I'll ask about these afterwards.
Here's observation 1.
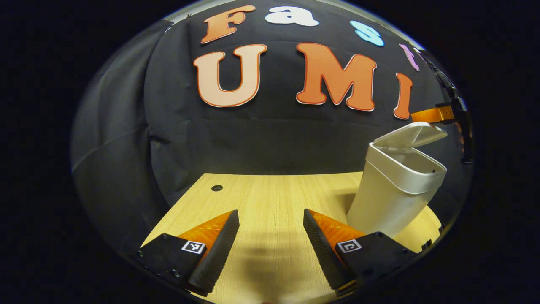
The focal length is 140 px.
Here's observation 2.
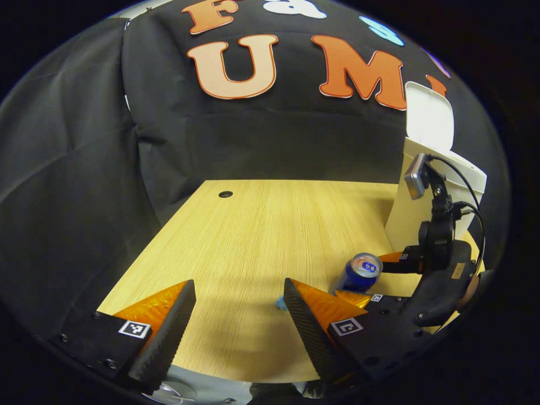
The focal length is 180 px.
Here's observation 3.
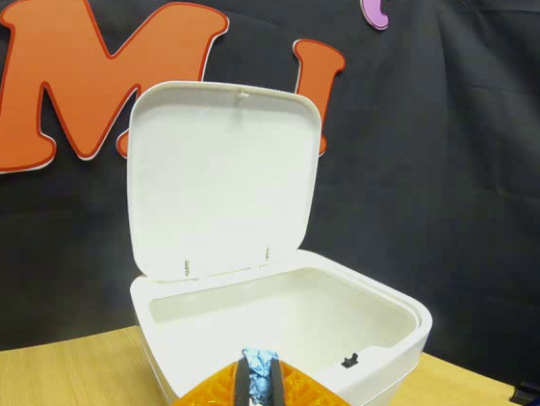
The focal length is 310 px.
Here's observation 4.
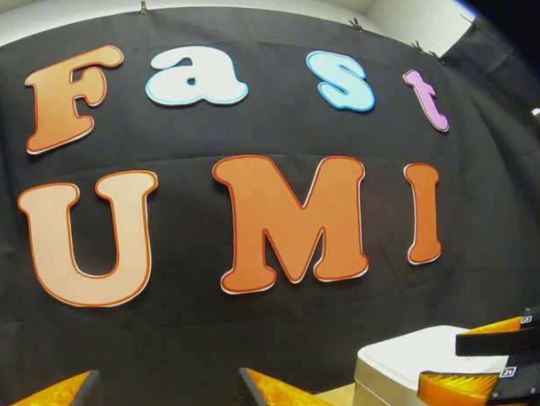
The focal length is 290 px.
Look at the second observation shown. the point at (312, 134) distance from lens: 608 mm
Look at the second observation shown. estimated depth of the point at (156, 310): 77 mm
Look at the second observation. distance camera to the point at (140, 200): 614 mm
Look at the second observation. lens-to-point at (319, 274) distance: 302 mm
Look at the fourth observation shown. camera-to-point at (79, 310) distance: 435 mm
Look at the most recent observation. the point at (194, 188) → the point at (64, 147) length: 316 mm
